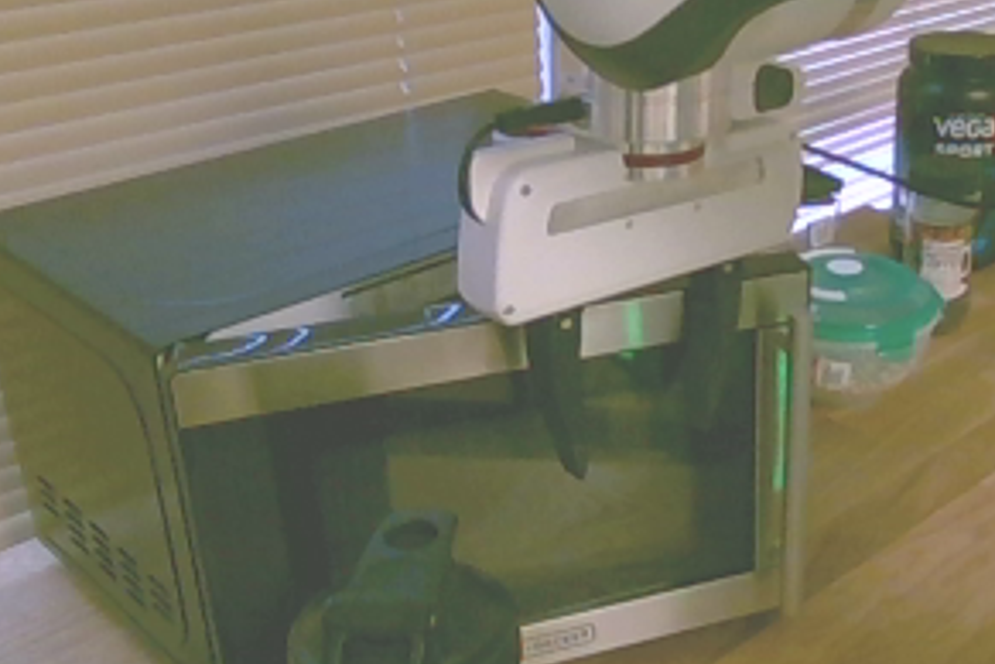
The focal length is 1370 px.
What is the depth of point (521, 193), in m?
0.60
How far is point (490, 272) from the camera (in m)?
0.61
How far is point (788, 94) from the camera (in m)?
0.68
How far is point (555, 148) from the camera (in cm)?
62.3
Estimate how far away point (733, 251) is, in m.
0.71
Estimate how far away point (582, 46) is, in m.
0.50
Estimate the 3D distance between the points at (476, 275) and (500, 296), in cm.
1.6
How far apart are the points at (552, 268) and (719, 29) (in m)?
0.19
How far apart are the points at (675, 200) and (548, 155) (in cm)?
8.2
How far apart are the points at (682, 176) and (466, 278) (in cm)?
12.0
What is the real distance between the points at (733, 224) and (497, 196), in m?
0.15
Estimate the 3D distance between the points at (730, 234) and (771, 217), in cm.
3.0
